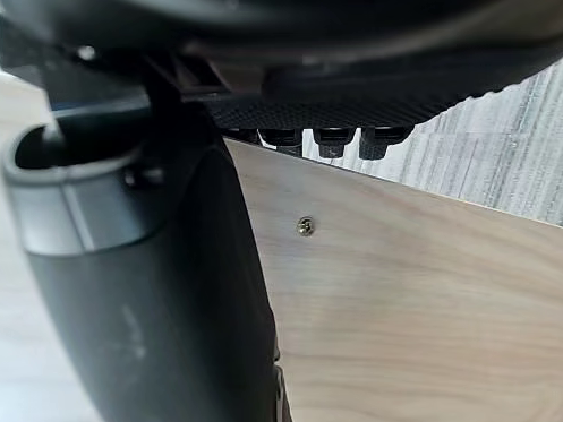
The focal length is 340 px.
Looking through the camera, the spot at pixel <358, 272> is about 15.2 cm away.
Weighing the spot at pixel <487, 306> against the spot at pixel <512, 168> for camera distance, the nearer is the spot at pixel <487, 306>.
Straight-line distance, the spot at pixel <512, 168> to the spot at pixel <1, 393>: 93.3 cm.
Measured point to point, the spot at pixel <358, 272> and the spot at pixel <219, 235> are 10.4 cm apart.
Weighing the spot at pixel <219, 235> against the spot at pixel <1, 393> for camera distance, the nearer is the spot at pixel <219, 235>.
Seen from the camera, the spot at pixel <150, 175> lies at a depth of 5.1 cm.
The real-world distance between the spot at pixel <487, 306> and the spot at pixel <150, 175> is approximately 19.5 cm.
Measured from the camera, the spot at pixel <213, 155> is 6.4 cm away.
